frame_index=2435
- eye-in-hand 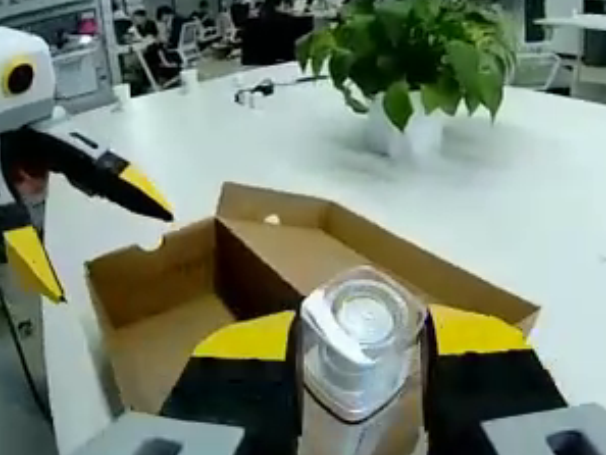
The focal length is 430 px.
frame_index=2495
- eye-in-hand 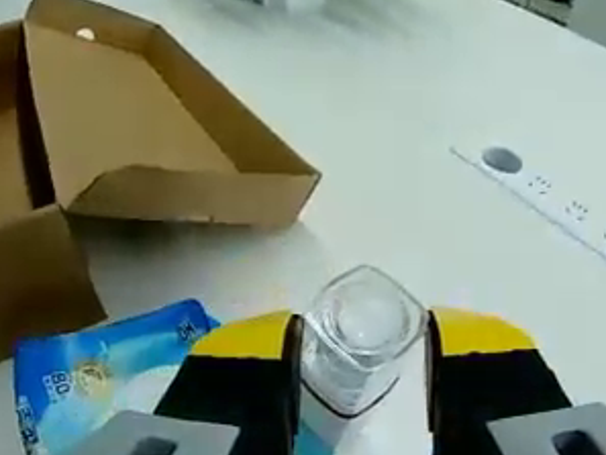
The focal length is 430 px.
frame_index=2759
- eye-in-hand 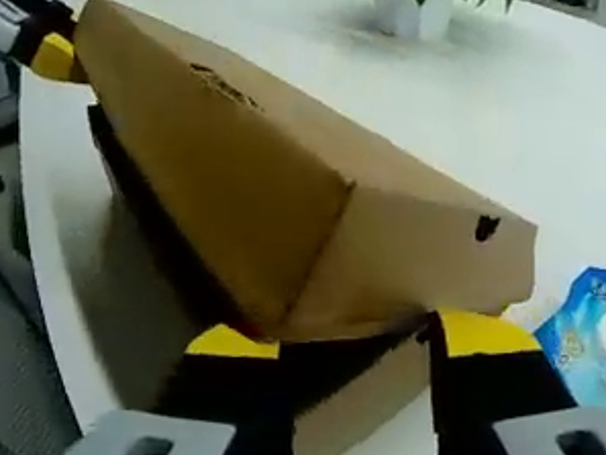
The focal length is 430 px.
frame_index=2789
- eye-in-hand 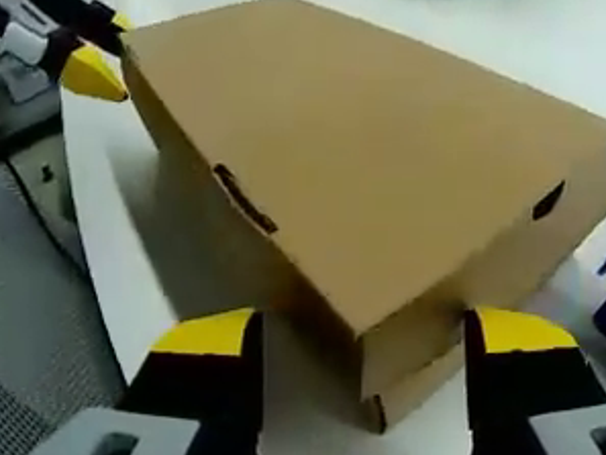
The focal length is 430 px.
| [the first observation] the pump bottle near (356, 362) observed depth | 11 cm |
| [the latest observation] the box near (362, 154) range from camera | 14 cm |
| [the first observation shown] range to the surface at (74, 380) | 37 cm |
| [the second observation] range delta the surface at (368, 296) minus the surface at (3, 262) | -5 cm |
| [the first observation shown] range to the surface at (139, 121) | 125 cm |
